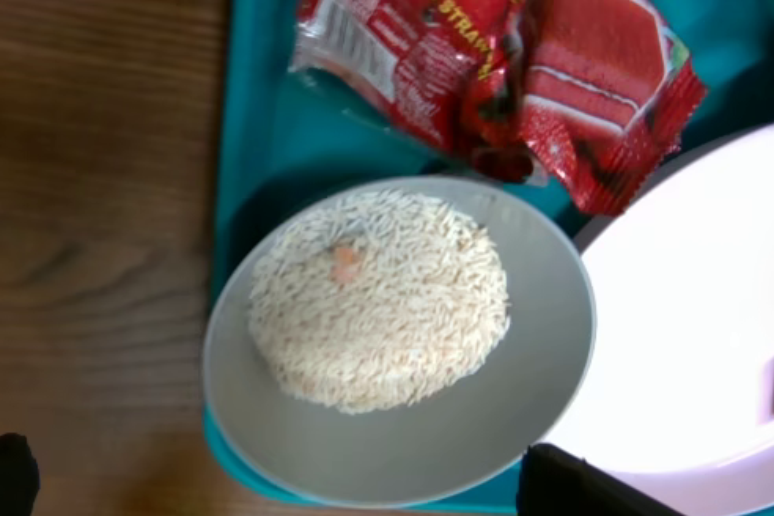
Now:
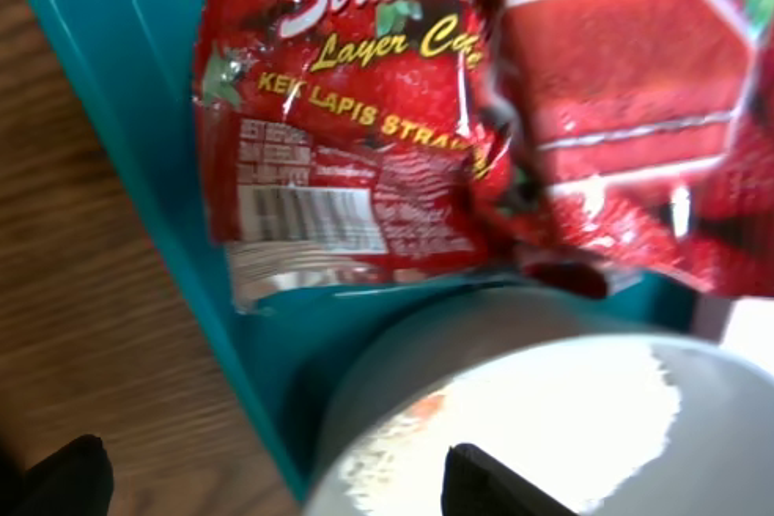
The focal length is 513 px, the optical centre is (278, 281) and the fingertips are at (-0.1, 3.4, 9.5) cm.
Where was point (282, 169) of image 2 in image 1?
[354, 2]
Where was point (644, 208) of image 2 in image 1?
[570, 136]
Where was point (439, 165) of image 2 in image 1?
[454, 64]
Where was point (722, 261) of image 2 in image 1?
[595, 192]
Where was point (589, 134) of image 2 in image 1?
[563, 72]
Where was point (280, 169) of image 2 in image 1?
[353, 1]
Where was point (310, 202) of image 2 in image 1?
[362, 37]
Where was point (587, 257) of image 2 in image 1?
[526, 152]
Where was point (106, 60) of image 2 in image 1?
out of view
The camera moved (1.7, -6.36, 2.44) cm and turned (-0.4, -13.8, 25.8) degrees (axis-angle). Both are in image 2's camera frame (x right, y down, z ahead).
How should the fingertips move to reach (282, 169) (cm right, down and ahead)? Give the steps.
Match in image 1: (354, 2)
Lens distortion: small
Without the rotation = (354, 2) rotated by (0.4, 13.8, -25.8) degrees = (344, -46)
Shift in y = -46 − 169 = -215 px
Pixels from centre = -46 − 281 = -327 px
Depth = (focal length × move down − pixels from centre × move ahead) / shift = (513 × (-6.36) − (-327) × 2.44) / (-215) = (-3262.68 − (-797.88)) / (-215) = -2464.8 / (-215) = 11.5 cm
Right of the camera = (x − centre x) × depth / focal length = (282 − 278) × 11.5 / 513 = 0.1 cm
Down from the camera = (y − centre y) × depth / focal length = (169 − 281) × 11.5 / 513 = -2.5 cm
From the fingertips = (right, down, depth) − fingertips = (0.1, -2.5, 11.5) − (-0.1, 3.4, 9.5) = (0.2, -5.9, 2.0) cm
Between the fingers? no
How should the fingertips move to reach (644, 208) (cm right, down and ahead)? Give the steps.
Match in image 1: (570, 136)
Lens distortion: small
Without the rotation = (570, 136) rotated by (0.4, 13.8, -25.8) degrees = (641, -55)
Shift in y = -55 − 208 = -263 px
Pixels from centre = -55 − 281 = -336 px
Depth = (focal length × move down − pixels from centre × move ahead) / shift = (513 × (-6.36) − (-336) × 2.44) / (-263) = (-3262.68 − (-819.84)) / (-263) = -2442.84 / (-263) = 9.3 cm
Right of the camera = (x − centre x) × depth / focal length = (644 − 278) × 9.3 / 513 = 6.6 cm
Down from the camera = (y − centre y) × depth / focal length = (208 − 281) × 9.3 / 513 = -1.3 cm
From the fingertips = (right, down, depth) − fingertips = (6.6, -1.3, 9.3) − (-0.1, 3.4, 9.5) = (6.7, -4.7, -0.2) cm
Between the fingers? no
